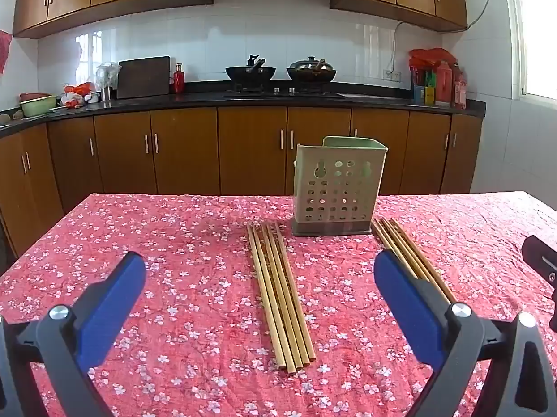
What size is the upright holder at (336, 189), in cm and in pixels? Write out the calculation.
Real size ≈ 15.9 cm
Edge pixels: (338, 235), (341, 136)
Apparent size = √((341 - 338)² + (235 - 136)²) = 99 px
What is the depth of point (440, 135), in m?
1.589
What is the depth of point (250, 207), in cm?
51.0
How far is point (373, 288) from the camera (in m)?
0.296
